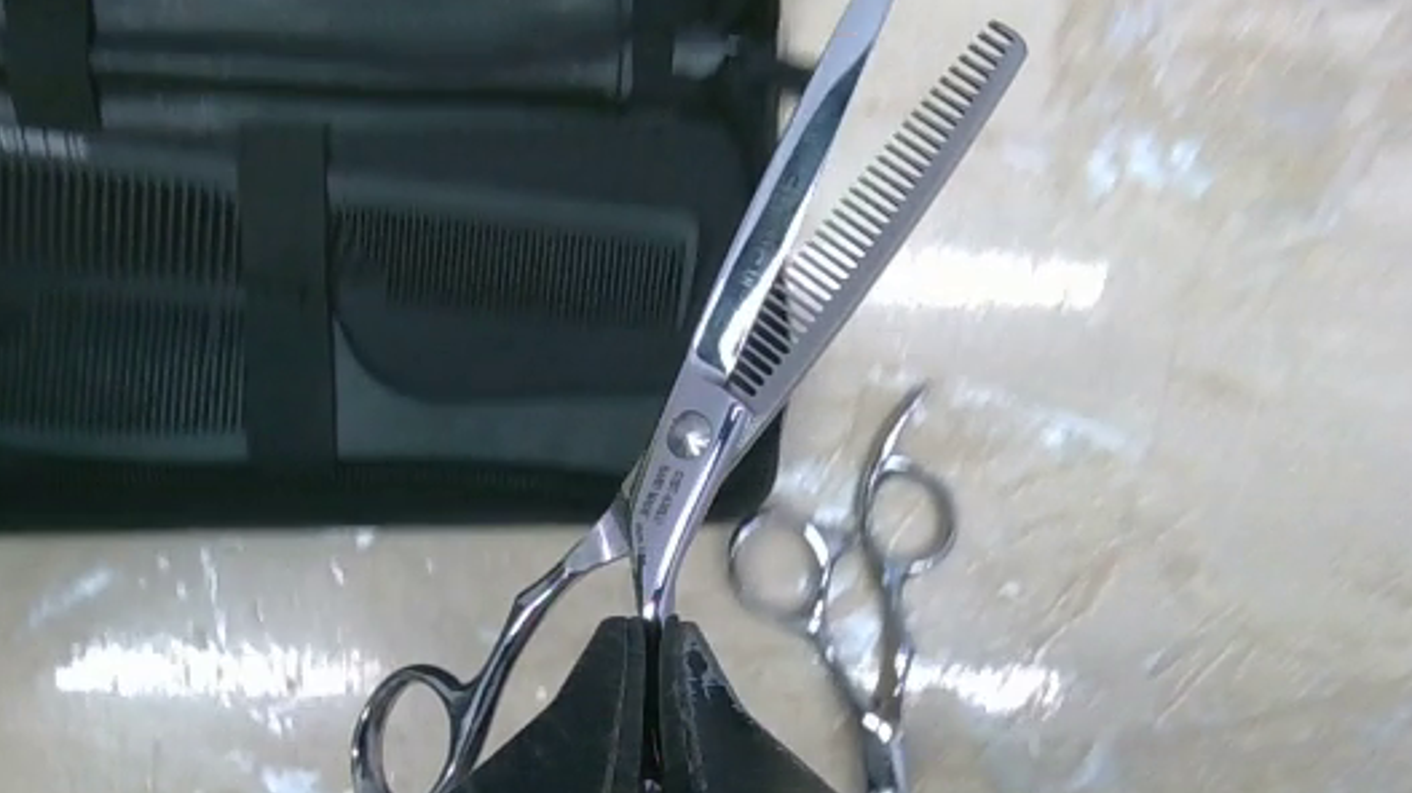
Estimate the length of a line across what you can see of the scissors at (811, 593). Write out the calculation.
Actual span ~ 4.2 cm
Opposite edges: (729, 580), (903, 609)
Apparent span = sqrt((903 - 729)**2 + (609 - 580)**2) = 176 px
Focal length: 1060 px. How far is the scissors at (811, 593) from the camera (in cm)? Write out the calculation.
Depth = focal length * actual span / apparent span = 1060 * 4.2 / 176 = 25.3 cm
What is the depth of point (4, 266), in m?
0.228
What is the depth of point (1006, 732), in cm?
25.7
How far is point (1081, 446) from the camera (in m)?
0.250
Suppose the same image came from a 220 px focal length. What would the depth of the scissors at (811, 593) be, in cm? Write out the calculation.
Depth = focal length * actual span / apparent span = 220 * 4.2 / 176 = 5.2 cm
